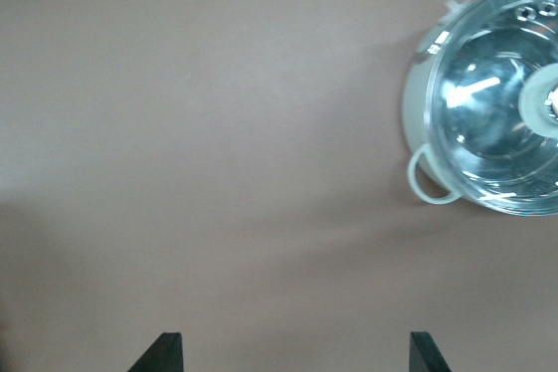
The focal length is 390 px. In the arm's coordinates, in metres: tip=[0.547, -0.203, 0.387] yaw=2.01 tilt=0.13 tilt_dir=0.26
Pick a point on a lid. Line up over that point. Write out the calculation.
Lid: at (531, 101)
Going straight down, the gripper lands at: (319, 180)
Error right in the image ≈ 0.205 m
Error up in the image ≈ 0.102 m
Image right, in the arm's axes = (cos(yaw), sin(yaw)) = (cos(2.01), sin(2.01)) = (-0.425, 0.905)
Image up, in the arm's axes = (-sin(yaw), cos(yaw)) = (-0.905, -0.425)
Move = error right * image right + error up * image up = 0.205 * (-0.425, 0.905) + 0.102 * (-0.905, -0.425) = (-0.179, 0.142) m
New position = tip + move = (0.547, -0.203) + (-0.179, 0.142) = (0.368, -0.061) m
Distance to move = sqrt((-0.179)^2 + 0.142^2) = 0.228 m
Already lined up (within 0.02 m)? 0.228 >= 0.02, so no
